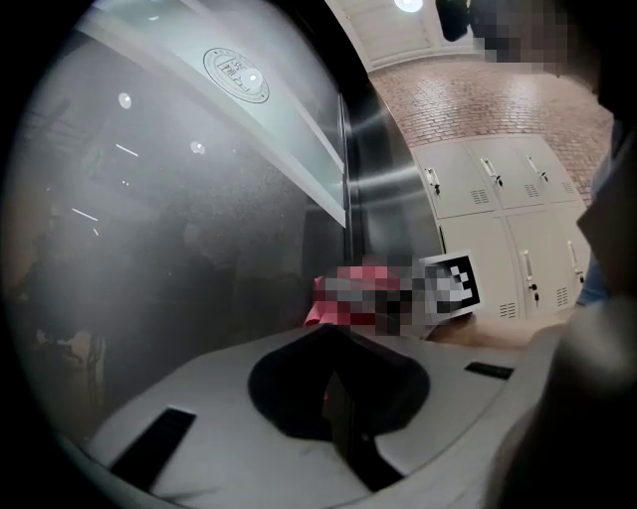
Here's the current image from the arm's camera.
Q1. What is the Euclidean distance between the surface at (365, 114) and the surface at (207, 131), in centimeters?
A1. approximately 77.1 centimeters

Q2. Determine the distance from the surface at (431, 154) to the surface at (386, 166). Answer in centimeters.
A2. approximately 38.6 centimeters

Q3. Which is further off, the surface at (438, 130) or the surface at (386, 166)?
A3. the surface at (438, 130)

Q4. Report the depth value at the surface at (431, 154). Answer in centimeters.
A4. approximately 55.6 centimeters

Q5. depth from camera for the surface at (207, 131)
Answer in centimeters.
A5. approximately 9.8 centimeters

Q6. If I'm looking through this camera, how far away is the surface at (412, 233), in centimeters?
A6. approximately 35.5 centimeters

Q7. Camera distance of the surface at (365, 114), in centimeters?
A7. approximately 55.1 centimeters

